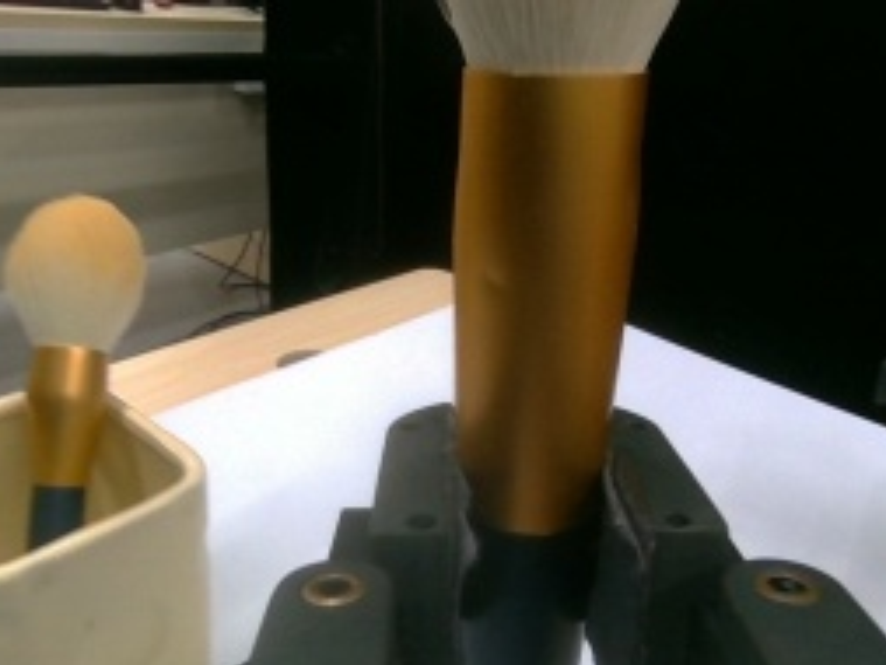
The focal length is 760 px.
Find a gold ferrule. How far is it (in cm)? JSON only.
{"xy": [551, 127], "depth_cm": 7.1}
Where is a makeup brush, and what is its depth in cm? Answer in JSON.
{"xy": [75, 253], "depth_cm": 23.4}
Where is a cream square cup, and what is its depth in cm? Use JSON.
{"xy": [15, 621], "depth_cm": 19.8}
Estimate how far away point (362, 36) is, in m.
1.392
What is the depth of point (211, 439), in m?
0.438
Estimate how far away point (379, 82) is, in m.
1.434
